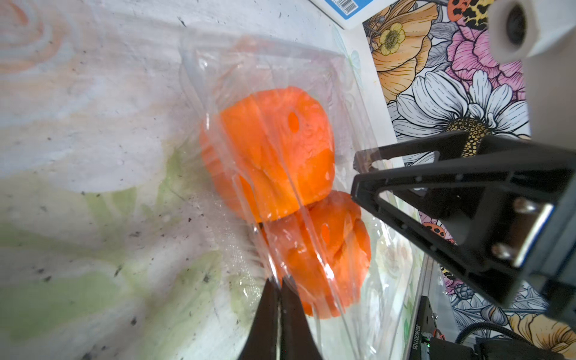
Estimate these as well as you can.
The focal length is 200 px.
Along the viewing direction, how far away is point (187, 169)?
12.0 cm

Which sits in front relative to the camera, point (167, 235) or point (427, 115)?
Point (167, 235)

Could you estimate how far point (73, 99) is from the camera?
9.0 cm

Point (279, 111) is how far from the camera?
11.1 cm

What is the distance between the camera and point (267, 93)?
11.2 cm

